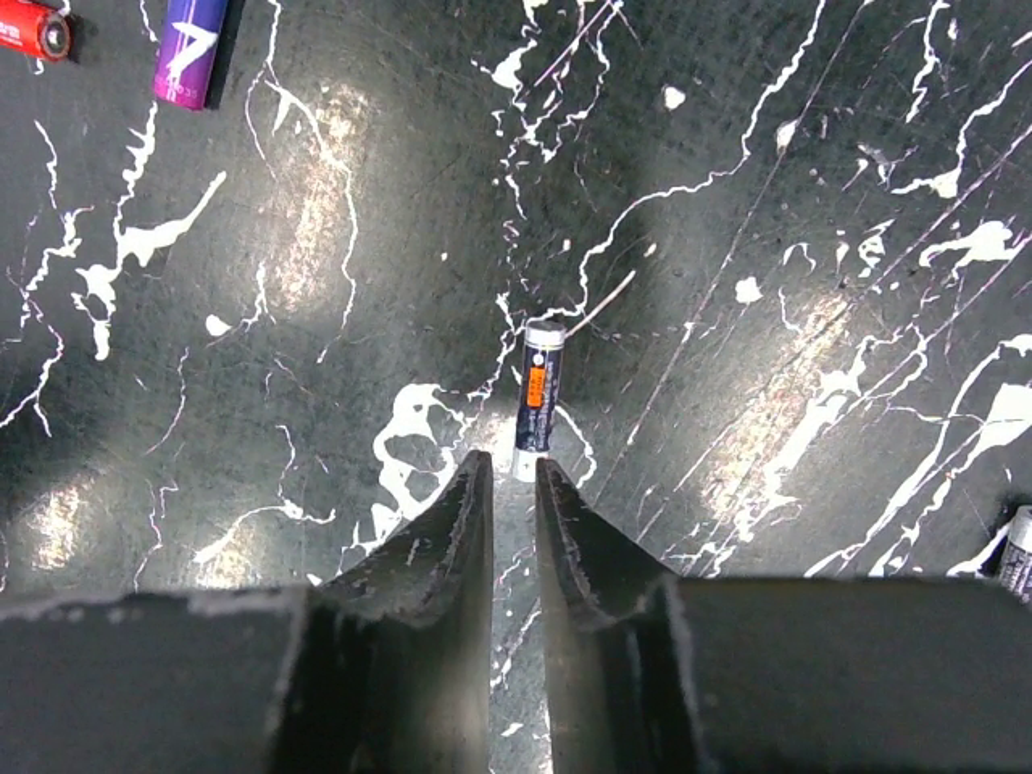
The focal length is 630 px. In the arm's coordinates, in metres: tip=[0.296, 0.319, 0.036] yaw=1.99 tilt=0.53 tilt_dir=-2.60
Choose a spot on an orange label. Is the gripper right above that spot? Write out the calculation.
Orange label: at (536, 382)
Spot straight below the gripper: (520, 444)
Gap right in the image ~ 0.004 m
Gap up in the image ~ 0.018 m
Image right, in the arm's axes = (cos(yaw), sin(yaw)) = (cos(1.99), sin(1.99)) = (-0.407, 0.913)
Image up, in the arm's axes = (-sin(yaw), cos(yaw)) = (-0.913, -0.407)
Move = gap right * image right + gap up * image up = 0.004 * (-0.407, 0.913) + 0.018 * (-0.913, -0.407) = (-0.018, -0.004) m
Goal = tip + move = (0.296, 0.319) + (-0.018, -0.004) = (0.278, 0.315) m
Distance to move = sqrt((-0.018)**2 + (-0.004)**2) = 0.018 m
Lined up (within 0.02 m)? 0.018 < 0.02, so yes
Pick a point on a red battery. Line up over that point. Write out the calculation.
Red battery: at (34, 31)
Spot straight below the gripper: (520, 444)
Gap right in the image ~ -0.102 m
Gap up in the image ~ 0.096 m
Image right, in the arm's axes = (cos(yaw), sin(yaw)) = (cos(1.99), sin(1.99)) = (-0.407, 0.913)
Image up, in the arm's axes = (-sin(yaw), cos(yaw)) = (-0.913, -0.407)
Move = gap right * image right + gap up * image up = -0.102 * (-0.407, 0.913) + 0.096 * (-0.913, -0.407) = (-0.046, -0.132) m
Goal = tip + move = (0.296, 0.319) + (-0.046, -0.132) = (0.250, 0.187) m
Distance to move = sqrt((-0.046)**2 + (-0.132)**2) = 0.140 m
Already lined up (within 0.02 m)? 0.140 >= 0.02, so no
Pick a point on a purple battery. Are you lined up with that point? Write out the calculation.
Purple battery: at (191, 23)
Spot straight below the gripper: (520, 444)
Gap right in the image ~ -0.067 m
Gap up in the image ~ 0.097 m
Image right, in the arm's axes = (cos(yaw), sin(yaw)) = (cos(1.99), sin(1.99)) = (-0.407, 0.913)
Image up, in the arm's axes = (-sin(yaw), cos(yaw)) = (-0.913, -0.407)
Move = gap right * image right + gap up * image up = -0.067 * (-0.407, 0.913) + 0.097 * (-0.913, -0.407) = (-0.061, -0.101) m
Goal = tip + move = (0.296, 0.319) + (-0.061, -0.101) = (0.235, 0.218) m
Distance to move = sqrt((-0.061)**2 + (-0.101)**2) = 0.118 m
Lined up (within 0.02 m)? 0.118 >= 0.02, so no
